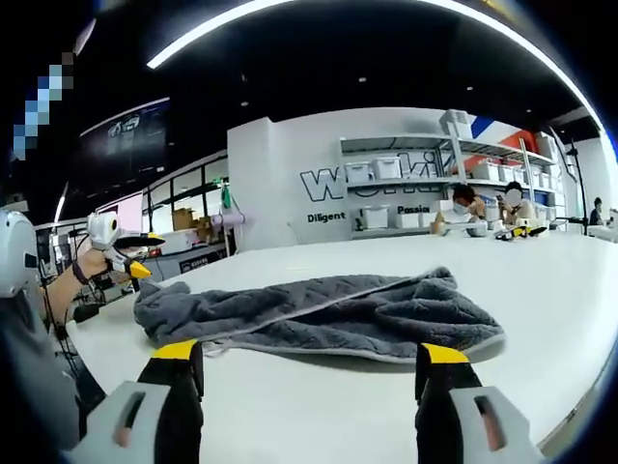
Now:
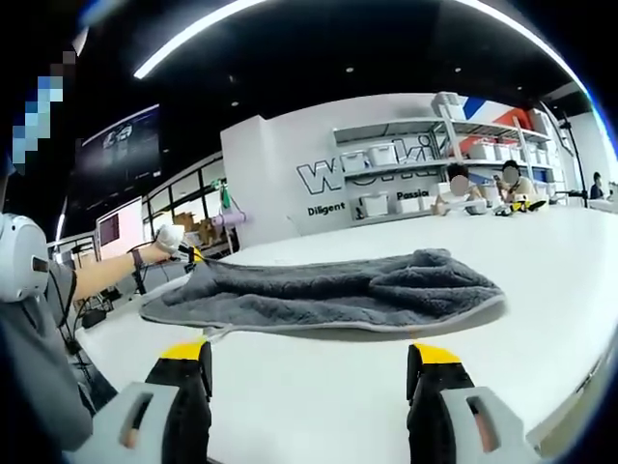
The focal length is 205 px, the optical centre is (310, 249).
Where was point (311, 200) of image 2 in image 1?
[312, 207]
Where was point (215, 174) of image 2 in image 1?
[218, 172]
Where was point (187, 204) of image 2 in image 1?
[188, 199]
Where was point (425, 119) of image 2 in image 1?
[432, 135]
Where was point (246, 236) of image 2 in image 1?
[244, 238]
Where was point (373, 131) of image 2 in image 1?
[379, 144]
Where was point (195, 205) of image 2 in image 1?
[195, 201]
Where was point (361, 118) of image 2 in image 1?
[369, 129]
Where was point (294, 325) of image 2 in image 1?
[296, 348]
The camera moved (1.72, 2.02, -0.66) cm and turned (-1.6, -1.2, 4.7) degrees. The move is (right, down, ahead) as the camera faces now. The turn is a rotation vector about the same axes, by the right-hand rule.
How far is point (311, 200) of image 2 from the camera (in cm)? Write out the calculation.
In image 1: (312, 207)
Lens distortion: small
With the camera's turn undone = (312, 207) rotated by (1.6, 1.2, -4.7) degrees = (313, 201)
Parallax in x = 313 - 311 = 2 px, too small to triangulate
Estimated depth ≈ 284.1 cm
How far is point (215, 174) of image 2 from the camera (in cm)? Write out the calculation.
In image 1: (218, 172)
Lens distortion: too large to triangulate
Estimated depth ≈ 345.5 cm
